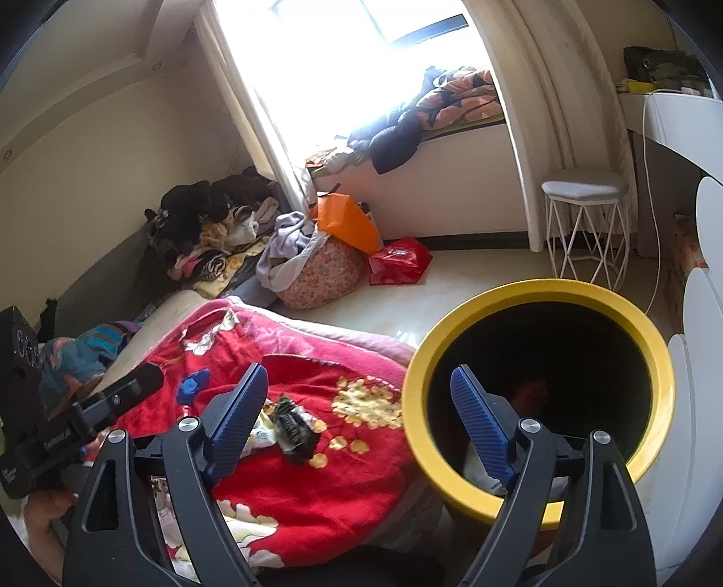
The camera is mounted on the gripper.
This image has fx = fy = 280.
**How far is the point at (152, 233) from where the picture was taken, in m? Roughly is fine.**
1.51 m.

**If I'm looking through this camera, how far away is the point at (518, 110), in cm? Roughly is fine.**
71 cm.

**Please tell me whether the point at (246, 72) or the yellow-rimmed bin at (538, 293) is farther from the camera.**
The point at (246, 72).

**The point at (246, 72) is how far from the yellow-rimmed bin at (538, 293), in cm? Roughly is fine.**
216 cm.

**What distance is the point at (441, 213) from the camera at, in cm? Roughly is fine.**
145 cm.

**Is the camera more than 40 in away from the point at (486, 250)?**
Yes.

